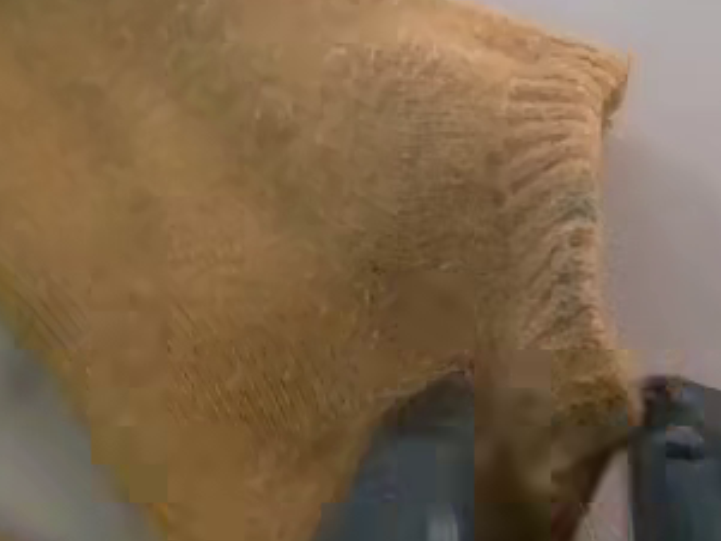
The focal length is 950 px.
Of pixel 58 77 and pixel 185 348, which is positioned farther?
pixel 58 77

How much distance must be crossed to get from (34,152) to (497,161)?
0.220 feet

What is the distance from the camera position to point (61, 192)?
0.426 feet

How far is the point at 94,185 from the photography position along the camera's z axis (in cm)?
13.0

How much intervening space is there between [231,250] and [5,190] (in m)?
0.04

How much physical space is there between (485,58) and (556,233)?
0.03 meters

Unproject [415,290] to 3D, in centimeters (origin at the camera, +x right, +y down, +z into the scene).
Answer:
(0.6, 0.2, 10.6)

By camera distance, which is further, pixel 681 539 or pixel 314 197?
pixel 314 197

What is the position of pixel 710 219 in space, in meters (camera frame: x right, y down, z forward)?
(0.048, -0.007, 0.125)

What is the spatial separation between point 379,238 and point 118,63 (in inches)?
2.10

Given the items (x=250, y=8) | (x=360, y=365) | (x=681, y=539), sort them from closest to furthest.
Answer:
(x=681, y=539)
(x=360, y=365)
(x=250, y=8)

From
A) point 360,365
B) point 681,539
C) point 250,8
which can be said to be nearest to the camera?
point 681,539

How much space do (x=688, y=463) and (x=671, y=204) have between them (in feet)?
0.21

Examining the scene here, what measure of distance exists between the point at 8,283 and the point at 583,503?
0.254 feet

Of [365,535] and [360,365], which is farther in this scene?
[360,365]

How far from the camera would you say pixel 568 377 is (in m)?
0.09

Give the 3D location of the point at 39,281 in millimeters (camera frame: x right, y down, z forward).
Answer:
(-40, 1, 122)

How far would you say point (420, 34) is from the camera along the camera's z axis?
11.9cm

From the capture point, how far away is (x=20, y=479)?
124 mm

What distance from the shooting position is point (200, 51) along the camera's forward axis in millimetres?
133

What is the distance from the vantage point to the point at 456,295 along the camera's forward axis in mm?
103

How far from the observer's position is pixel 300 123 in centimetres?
12.0

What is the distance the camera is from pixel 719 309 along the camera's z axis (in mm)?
118
